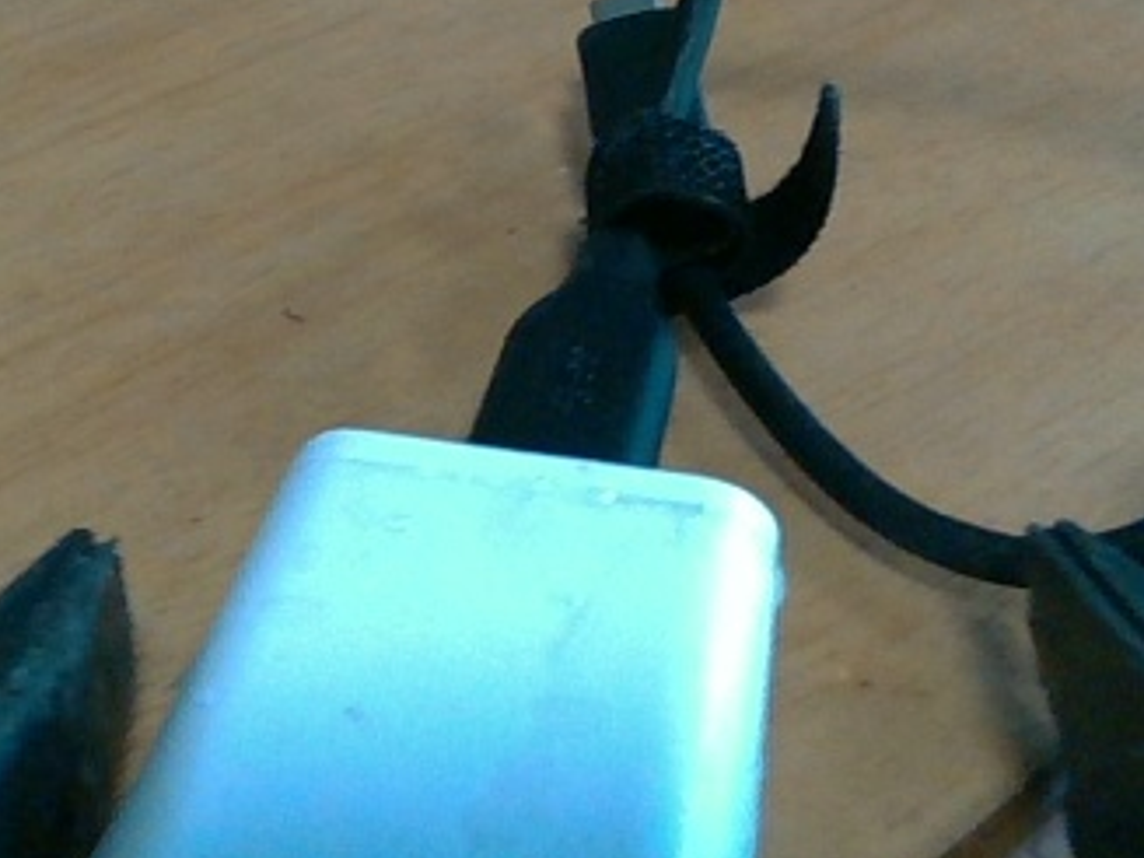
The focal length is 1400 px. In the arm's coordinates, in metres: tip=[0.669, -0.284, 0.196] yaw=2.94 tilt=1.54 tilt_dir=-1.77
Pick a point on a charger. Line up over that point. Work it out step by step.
Charger: at (442, 803)
Going straight down, the gripper lands at: (540, 601)
Gap right in the picture ≈ -0.007 m
Gap up in the picture ≈ -0.022 m
Picture right, in the arm's axes = (cos(yaw), sin(yaw)) = (cos(2.94), sin(2.94)) = (-0.980, 0.200)
Picture up, in the arm's axes = (-sin(yaw), cos(yaw)) = (-0.200, -0.980)
Move = gap right × picture right + gap up × picture up = -0.007 × (-0.980, 0.200) + (-0.022) × (-0.200, -0.980) = (0.011, 0.020) m
Target = tip + move = (0.669, -0.284) + (0.011, 0.020) = (0.680, -0.264) m
Distance to move = √(0.011² + 0.020²) = 0.023 m
Already lined up (within 0.02 m)? 0.023 ≥ 0.02, so no
